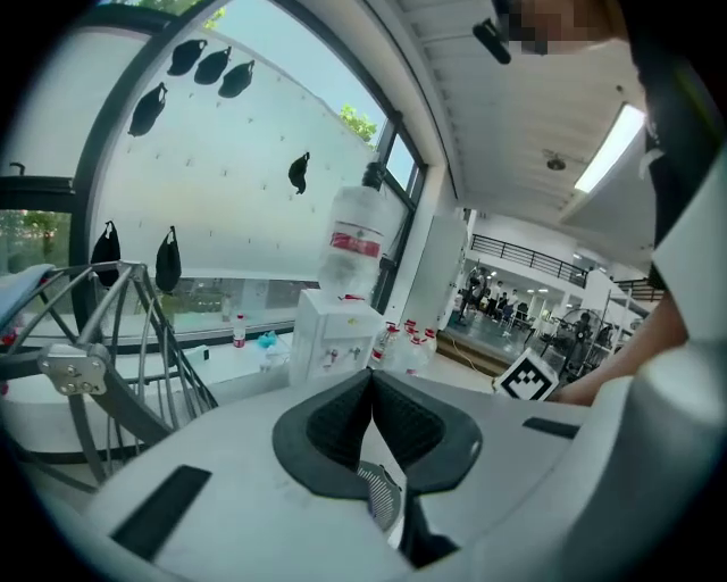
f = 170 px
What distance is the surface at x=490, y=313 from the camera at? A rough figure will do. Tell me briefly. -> Approximately 5.2 m.
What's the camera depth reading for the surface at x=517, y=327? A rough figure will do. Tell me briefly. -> 4.6 m.
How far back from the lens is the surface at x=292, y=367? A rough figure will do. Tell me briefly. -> Maybe 0.8 m.
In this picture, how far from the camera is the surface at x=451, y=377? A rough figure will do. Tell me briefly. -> Somewhere near 1.8 m.
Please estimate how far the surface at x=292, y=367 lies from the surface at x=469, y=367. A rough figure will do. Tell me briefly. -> The distance is about 2.5 m.
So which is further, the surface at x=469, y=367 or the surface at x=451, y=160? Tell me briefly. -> My answer is the surface at x=469, y=367.
